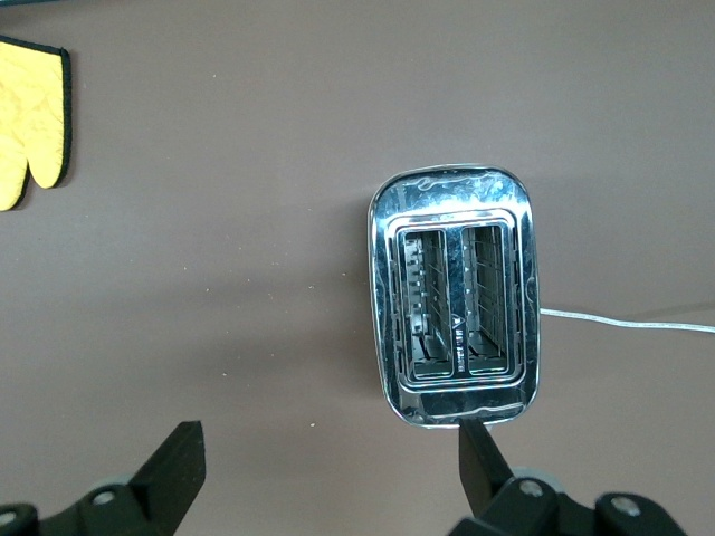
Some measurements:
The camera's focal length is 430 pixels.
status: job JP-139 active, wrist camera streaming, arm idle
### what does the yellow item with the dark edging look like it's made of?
It looks like soft fabric with a dark trim.

### The surface at [191, 407] is how far from the camera? (Unit: inches) Just the number.
24.2

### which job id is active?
The active job is JP-139.

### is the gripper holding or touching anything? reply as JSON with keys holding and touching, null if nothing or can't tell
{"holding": null, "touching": null}

### 9 inches — is the toaster at [455, 297] closer than that to the camera? Return a boolean.
False

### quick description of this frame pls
A shiny two-slot toaster with a white cord sits on a plain grey-brown surface, with part of a yellow mitt-like item at the upper left and two black gripper fingers at the bottom.

